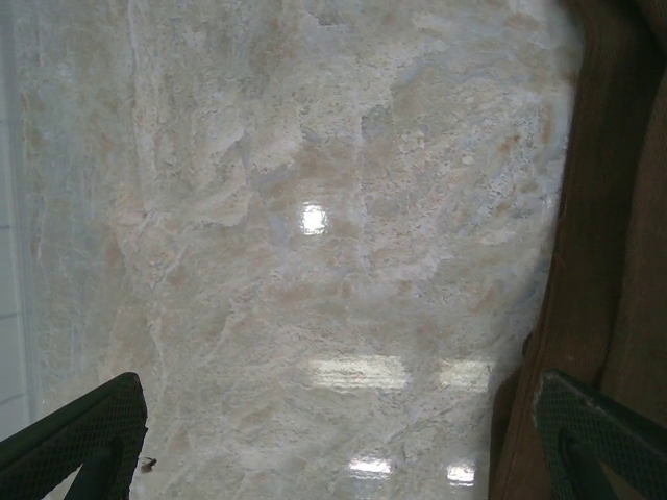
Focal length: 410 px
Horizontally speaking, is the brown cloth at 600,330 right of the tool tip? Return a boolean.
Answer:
True
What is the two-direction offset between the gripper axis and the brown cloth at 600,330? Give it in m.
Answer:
Right by 0.134 m and down by 0.055 m.
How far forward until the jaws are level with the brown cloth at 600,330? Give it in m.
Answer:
0.097 m.
